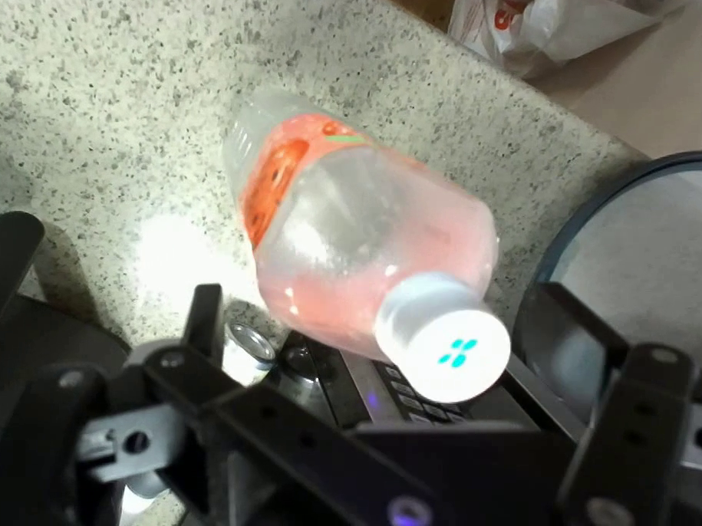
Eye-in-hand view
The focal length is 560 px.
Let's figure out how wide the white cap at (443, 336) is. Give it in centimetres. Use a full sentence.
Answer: The span of the white cap at (443, 336) from edge to edge is 4.2cm.
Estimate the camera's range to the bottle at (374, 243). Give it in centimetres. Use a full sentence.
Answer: The bottle at (374, 243) has a depth from the camera of 18.7cm.
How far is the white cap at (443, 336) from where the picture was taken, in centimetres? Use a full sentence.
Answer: The white cap at (443, 336) has a depth from the camera of 16.5cm.
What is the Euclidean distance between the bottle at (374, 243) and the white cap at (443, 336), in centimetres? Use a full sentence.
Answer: The Euclidean distance from the bottle at (374, 243) to the white cap at (443, 336) measures 3.9cm.
